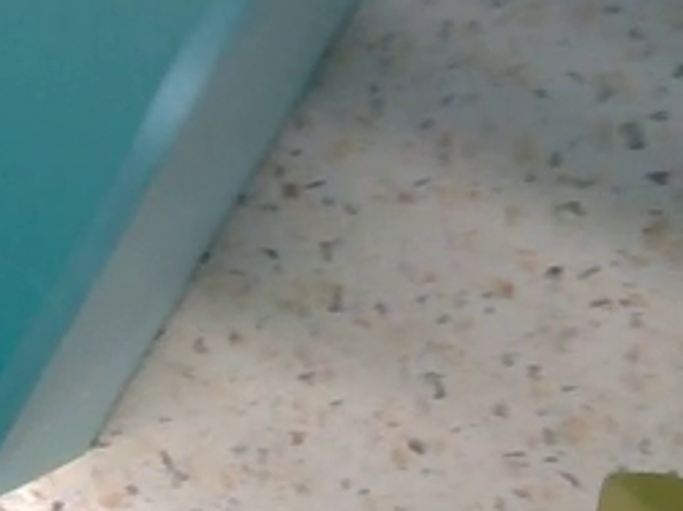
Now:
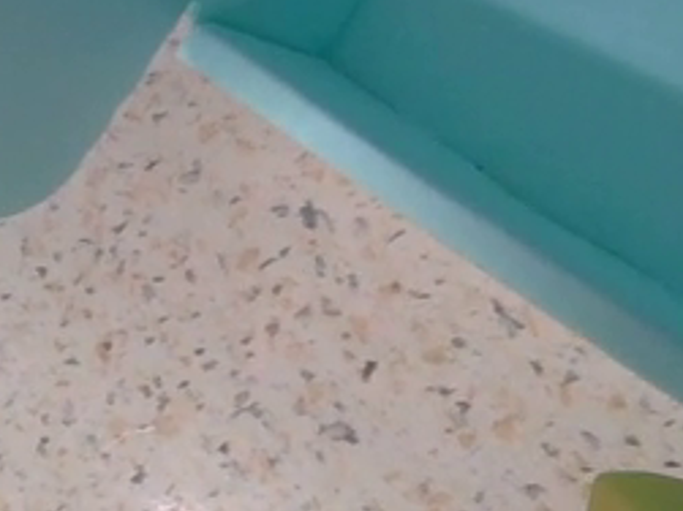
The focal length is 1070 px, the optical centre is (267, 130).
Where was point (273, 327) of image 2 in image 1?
out of view
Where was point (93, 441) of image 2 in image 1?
out of view
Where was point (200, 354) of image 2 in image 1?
out of view
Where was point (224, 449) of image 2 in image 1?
out of view
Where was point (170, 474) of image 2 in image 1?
out of view
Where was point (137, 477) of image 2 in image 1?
out of view
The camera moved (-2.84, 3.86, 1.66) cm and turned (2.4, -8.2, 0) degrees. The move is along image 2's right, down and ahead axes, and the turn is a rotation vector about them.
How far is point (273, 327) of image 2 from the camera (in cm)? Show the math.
Match in image 1: out of view, so can't triangulate
Estimated depth ~ 19.4 cm
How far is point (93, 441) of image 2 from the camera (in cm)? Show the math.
Match in image 1: out of view, so can't triangulate
Estimated depth ~ 21.0 cm
